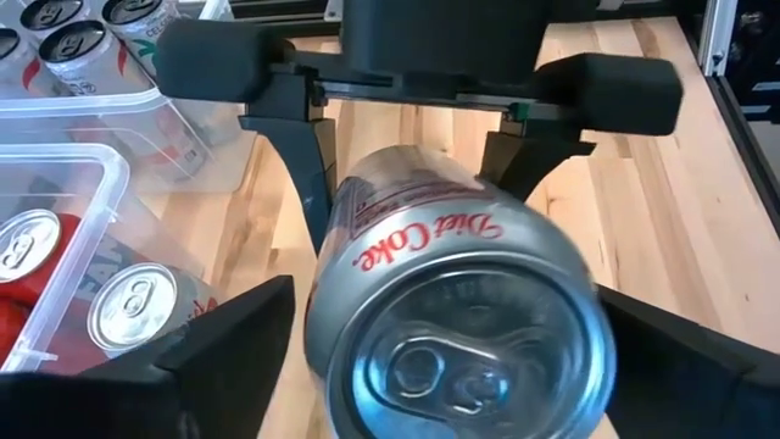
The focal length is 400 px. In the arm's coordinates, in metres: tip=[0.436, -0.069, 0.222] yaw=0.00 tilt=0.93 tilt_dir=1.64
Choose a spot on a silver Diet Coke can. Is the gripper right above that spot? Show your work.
Silver Diet Coke can: at (463, 329)
Going straight down, the gripper lands at: (429, 292)
Offset right in the image ≈ 0.007 m
Offset up in the image ≈ -0.018 m
Image right, in the arm's axes = (cos(yaw), sin(yaw)) = (cos(0.00), sin(0.00)) = (1.000, 0.000)
Image up, in the arm's axes = (-sin(yaw), cos(yaw)) = (0.000, 1.000)
Move = offset right · image right + offset up · image up = 0.007 · (1.000, 0.000) + (-0.018) · (0.000, 1.000) = (0.007, -0.018) m
Goal = tip + move = (0.436, -0.069) + (0.007, -0.018) = (0.443, -0.087) m
Distance to move = √(0.007² + (-0.018)²) = 0.019 m
Lined up (within 0.02 m)? 0.019 < 0.02, so yes
